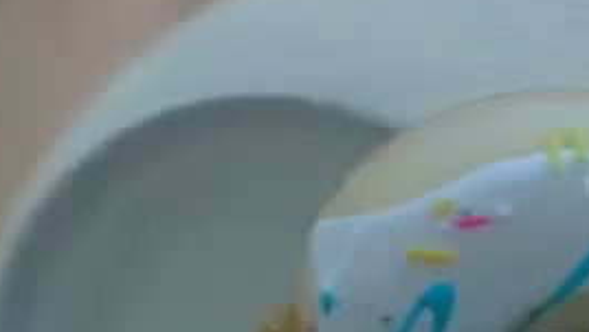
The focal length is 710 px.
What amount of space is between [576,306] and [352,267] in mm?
29

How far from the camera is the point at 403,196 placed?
8.4 cm

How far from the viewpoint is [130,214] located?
240 mm

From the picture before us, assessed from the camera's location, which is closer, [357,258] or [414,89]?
[357,258]

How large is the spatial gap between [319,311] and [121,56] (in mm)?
203

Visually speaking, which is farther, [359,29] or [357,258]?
[359,29]

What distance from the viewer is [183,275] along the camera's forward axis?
0.239m

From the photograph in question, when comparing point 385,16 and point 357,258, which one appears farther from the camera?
point 385,16

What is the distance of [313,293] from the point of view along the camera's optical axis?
84 mm

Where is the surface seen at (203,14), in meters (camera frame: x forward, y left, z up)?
(0.263, 0.032, 0.053)

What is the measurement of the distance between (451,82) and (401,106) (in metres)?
0.019

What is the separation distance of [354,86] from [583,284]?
0.569 ft

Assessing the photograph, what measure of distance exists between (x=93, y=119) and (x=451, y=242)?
204 mm

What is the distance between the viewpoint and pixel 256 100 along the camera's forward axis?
239 mm

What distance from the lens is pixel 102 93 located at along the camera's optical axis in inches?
10.40

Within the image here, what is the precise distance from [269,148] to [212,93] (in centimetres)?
3.3

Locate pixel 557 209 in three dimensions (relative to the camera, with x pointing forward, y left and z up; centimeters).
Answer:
(8.1, -3.1, -0.5)

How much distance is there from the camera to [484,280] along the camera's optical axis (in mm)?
81

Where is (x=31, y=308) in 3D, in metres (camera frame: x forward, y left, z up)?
(0.231, 0.085, -0.047)

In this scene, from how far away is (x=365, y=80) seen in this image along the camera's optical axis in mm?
251

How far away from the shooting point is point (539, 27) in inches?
9.67
